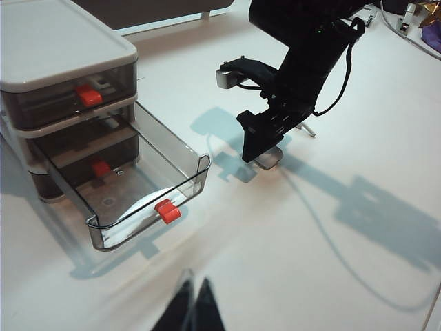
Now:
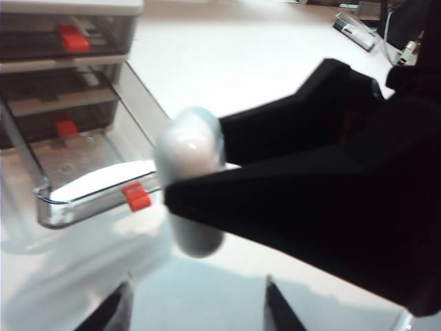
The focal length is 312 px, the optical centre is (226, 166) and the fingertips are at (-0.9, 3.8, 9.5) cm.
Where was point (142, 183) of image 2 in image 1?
[170, 198]
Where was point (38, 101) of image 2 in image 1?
[73, 151]
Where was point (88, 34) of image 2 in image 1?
[101, 86]
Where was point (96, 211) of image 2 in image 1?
[138, 229]
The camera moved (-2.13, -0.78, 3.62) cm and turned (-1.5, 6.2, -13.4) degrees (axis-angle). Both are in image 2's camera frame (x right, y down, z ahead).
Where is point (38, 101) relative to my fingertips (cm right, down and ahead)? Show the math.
Match in image 1: (73, 151)
Lens distortion: small
Without the rotation = (73, 151) rotated by (1.5, -6.2, 13.4) degrees = (38, 100)
Shift in y = 100 - 101 = -1 px, too small to triangulate
Depth: about 28.7 cm
Right of the camera = (x - centre x) * depth / focal length = (38 - 226) * 28.7 / 312 = -17.3 cm
Down from the camera = (y - centre y) * depth / focal length = (101 - 166) * 28.7 / 312 = -6.0 cm
From the fingertips = (right, down, depth) - fingertips = (-17.3, -6.0, 28.7) - (-0.9, 3.8, 9.5) = (-16.4, -9.8, 19.2) cm
If I closed now, would that point be between the fingertips? no
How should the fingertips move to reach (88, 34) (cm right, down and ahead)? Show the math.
Match in image 1: (101, 86)
Lens distortion: small
Without the rotation = (101, 86) rotated by (1.5, -6.2, 13.4) degrees = (84, 41)
Shift in y = 41 - 34 = 7 px, too small to triangulate
Depth: about 26.2 cm
Right of the camera: about -11.5 cm
Down from the camera: about -10.9 cm
From the fingertips = (right, down, depth) - fingertips = (-11.5, -10.9, 26.2) - (-0.9, 3.8, 9.5) = (-10.6, -14.7, 16.7) cm
If I closed now, would that point be between the fingertips? no
